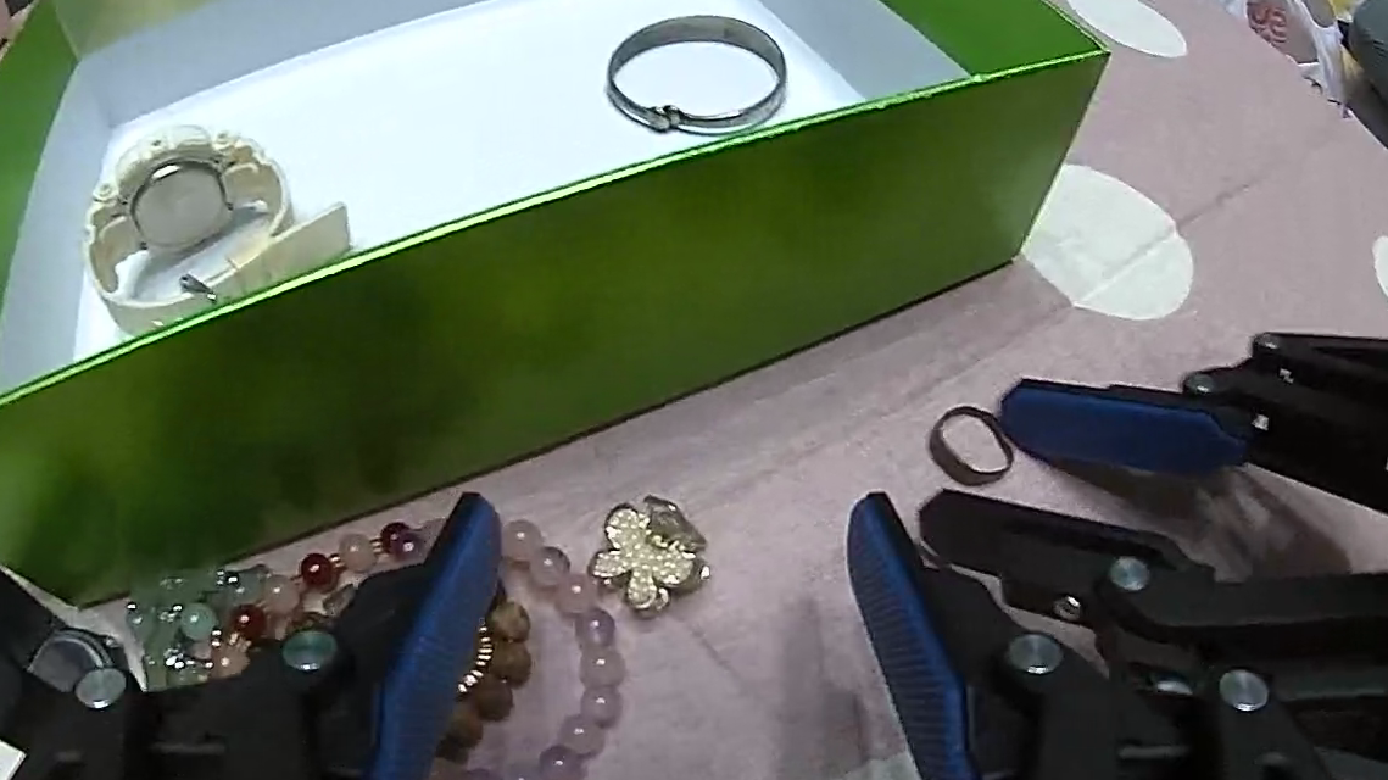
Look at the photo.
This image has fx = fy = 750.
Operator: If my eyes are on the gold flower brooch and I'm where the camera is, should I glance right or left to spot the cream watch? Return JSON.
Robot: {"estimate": "left"}
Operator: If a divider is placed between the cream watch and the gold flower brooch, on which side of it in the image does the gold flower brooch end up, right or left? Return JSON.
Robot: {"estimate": "right"}
